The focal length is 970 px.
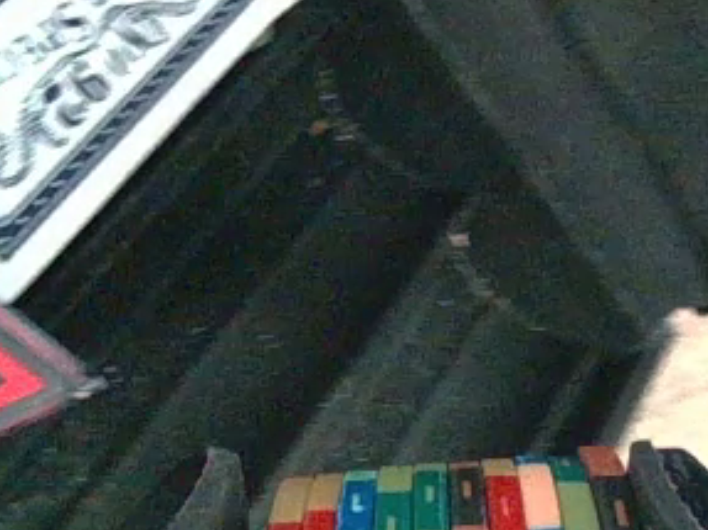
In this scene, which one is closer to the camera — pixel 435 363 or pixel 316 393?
pixel 316 393

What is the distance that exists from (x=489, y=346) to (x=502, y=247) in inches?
0.96

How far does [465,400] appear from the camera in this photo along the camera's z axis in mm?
195

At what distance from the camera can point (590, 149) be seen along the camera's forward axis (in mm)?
171

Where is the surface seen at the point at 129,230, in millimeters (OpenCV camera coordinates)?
(-31, -5, 138)

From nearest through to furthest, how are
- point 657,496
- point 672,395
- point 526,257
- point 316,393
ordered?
point 657,496 < point 316,393 < point 526,257 < point 672,395

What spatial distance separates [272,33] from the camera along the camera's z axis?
151 mm

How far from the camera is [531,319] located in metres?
0.200

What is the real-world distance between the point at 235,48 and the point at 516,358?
9.2 cm

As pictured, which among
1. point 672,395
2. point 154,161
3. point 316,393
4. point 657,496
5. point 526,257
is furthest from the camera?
point 672,395

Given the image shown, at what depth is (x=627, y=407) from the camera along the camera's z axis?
0.616 ft

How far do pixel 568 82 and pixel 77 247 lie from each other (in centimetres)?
8.7

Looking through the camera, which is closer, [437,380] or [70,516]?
[70,516]

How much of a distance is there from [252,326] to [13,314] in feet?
0.167

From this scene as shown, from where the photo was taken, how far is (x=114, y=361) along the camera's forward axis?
0.154 m

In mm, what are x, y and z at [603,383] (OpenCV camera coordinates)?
(49, 23, 191)

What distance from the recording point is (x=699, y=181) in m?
0.186

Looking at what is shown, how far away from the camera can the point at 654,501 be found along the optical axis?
0.272 feet

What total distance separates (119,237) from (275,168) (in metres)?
0.040

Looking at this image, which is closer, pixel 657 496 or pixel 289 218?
pixel 657 496

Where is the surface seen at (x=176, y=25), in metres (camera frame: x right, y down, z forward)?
(-0.025, -0.034, 0.136)

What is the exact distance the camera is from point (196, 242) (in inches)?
6.36
